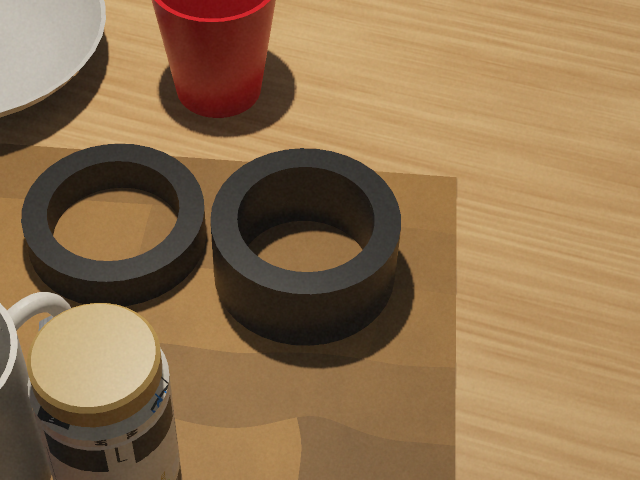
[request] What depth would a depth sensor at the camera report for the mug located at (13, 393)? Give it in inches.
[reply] 21.3 inches.
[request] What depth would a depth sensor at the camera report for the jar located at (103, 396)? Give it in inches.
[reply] 19.9 inches.
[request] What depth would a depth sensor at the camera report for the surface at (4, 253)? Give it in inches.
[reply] 28.0 inches.
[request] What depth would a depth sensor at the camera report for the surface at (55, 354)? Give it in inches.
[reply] 20.4 inches.
